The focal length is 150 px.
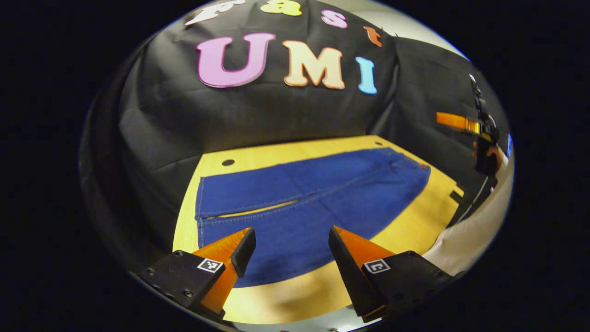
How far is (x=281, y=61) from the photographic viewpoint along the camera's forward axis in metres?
0.421

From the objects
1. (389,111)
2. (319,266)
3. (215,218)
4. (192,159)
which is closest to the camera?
(319,266)

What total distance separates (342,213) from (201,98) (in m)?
0.621

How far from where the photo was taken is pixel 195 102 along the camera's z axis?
1.326 ft

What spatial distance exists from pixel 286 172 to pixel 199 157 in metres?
0.403

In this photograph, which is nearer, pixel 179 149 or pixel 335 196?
pixel 335 196

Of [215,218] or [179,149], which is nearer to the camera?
[215,218]

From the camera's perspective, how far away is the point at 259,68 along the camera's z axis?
40.8cm

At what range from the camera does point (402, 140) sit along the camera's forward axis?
2.374 ft

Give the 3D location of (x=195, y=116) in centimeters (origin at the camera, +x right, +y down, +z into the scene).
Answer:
(-38.1, -22.4, 43.8)

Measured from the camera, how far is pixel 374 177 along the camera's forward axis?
17.70 inches

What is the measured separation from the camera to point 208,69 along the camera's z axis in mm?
339

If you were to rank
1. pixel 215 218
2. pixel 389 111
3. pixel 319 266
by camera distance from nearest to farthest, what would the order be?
pixel 319 266 < pixel 215 218 < pixel 389 111

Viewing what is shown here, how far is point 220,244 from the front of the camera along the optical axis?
0.317ft

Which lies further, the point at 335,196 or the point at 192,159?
the point at 192,159

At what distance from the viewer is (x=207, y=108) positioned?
17.27 inches

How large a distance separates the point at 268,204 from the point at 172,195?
0.622m

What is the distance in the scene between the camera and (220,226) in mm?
269

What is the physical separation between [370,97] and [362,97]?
0.061 m

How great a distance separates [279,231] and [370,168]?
418 mm

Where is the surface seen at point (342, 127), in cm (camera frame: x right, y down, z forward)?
(24.4, -23.9, 70.4)

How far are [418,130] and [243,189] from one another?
91.3 centimetres

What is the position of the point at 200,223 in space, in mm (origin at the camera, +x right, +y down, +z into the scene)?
(-216, 144, 267)
